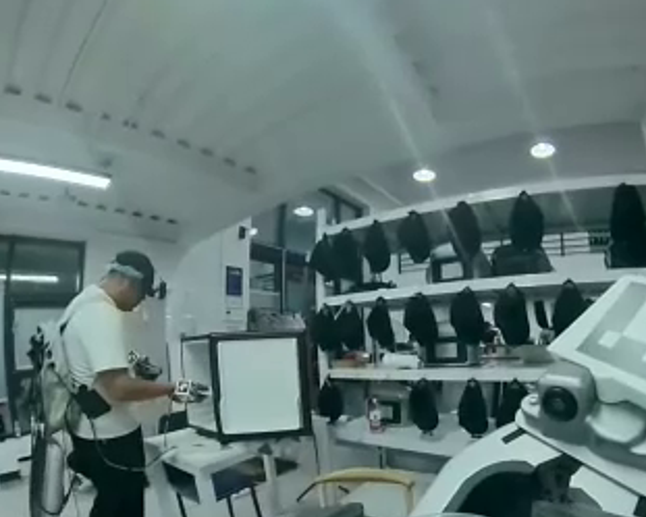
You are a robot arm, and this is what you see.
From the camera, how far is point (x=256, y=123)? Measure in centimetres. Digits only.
261.6
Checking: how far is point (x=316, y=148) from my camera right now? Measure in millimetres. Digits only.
2877
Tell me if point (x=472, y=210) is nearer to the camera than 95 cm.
no
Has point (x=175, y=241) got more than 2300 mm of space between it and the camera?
yes
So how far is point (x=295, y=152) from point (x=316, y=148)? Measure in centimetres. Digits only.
20.6
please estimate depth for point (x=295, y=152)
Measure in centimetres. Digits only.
297.7
